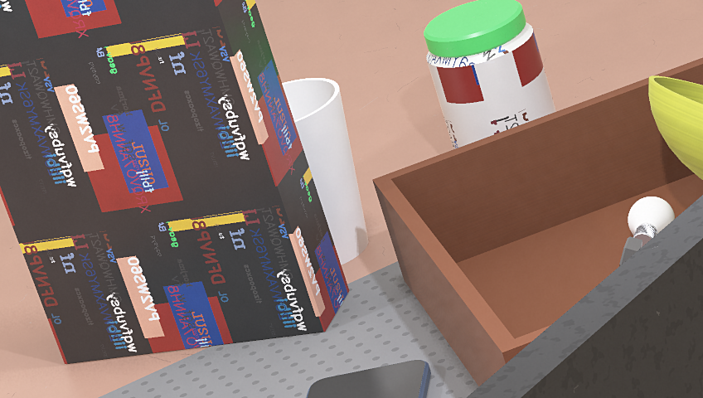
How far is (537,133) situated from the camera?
5.317 ft

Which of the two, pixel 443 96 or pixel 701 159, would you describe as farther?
pixel 443 96

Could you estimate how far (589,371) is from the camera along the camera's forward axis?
83.7 centimetres

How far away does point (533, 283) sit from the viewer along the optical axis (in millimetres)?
1576

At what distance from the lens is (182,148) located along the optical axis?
157.4 centimetres

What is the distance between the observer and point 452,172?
161.6 centimetres

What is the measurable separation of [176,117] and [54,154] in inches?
3.66

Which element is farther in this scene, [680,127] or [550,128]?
[550,128]

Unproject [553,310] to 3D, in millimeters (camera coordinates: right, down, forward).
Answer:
(124, 69, 1533)

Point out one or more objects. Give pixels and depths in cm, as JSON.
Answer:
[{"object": "bulb", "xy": [649, 217], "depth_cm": 155.8}]

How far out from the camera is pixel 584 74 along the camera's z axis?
1888 millimetres

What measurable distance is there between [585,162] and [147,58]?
300mm

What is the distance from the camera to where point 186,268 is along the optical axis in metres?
1.614

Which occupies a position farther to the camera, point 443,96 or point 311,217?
point 443,96

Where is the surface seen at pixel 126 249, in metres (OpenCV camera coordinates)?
(-0.147, 0.033, 1.621)

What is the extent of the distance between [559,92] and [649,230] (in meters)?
0.336

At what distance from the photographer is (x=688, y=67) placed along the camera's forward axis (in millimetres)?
1633

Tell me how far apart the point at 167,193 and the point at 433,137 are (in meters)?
0.325
